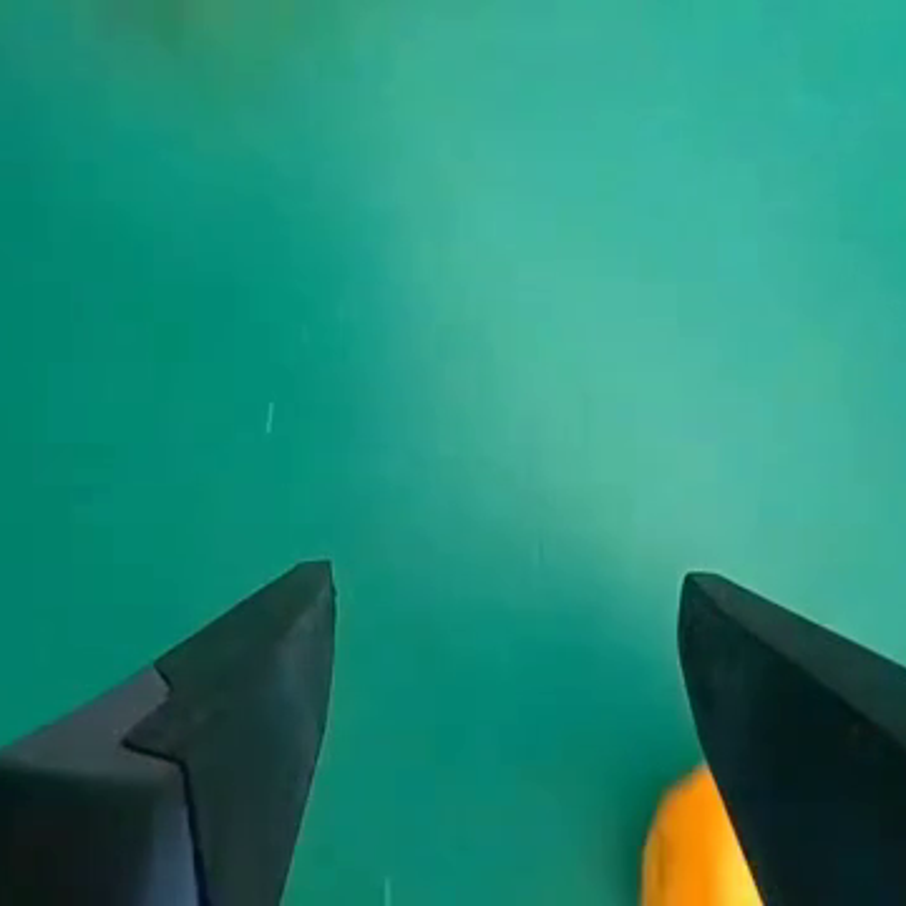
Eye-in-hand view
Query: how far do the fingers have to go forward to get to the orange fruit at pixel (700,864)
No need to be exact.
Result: 5 centimeters.
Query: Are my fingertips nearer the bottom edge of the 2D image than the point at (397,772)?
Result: No.
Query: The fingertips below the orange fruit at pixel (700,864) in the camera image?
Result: No.
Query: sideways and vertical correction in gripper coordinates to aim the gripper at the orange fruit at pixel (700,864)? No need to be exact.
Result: Right: 5 centimeters, down: 11 centimeters.
